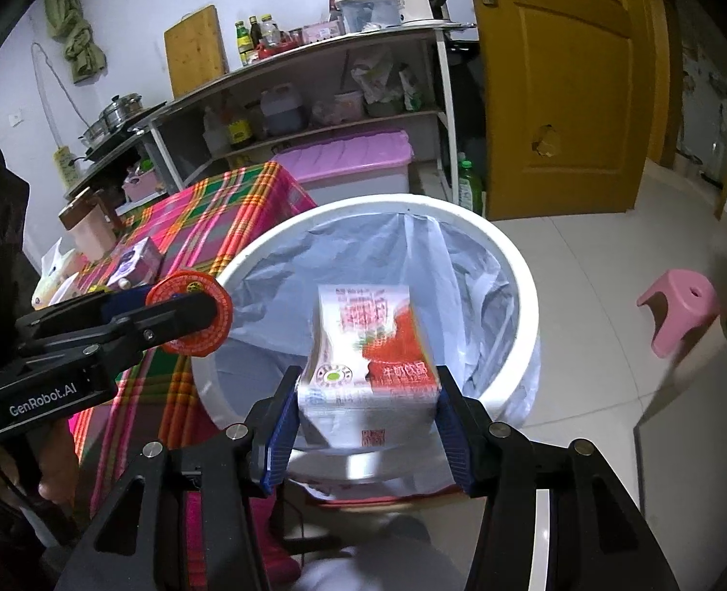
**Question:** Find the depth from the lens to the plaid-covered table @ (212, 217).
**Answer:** 35.5 cm

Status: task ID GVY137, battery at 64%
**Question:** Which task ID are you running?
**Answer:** The task ID is GVY137.

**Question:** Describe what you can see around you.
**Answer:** I'm in what looks like a kitchen, with my black gripper holding a carton with red pictures on it over a white bin lined with a plastic bag. On the left is a table with a colourful plaid cloth, and behind it are shelves holding bottles, containers and a tub with a purple lid. A brown door stands open at the back, and a pink stool sits on the pale tiled floor to the right.

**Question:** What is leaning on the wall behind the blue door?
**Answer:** The door is brown, not blue, and I can't see what's behind it.

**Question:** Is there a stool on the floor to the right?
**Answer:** Yes, a small pink stool is standing on the floor on the right.

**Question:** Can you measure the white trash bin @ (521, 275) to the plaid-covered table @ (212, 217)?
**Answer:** 36.8 cm

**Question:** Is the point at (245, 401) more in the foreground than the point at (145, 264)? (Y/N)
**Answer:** Y

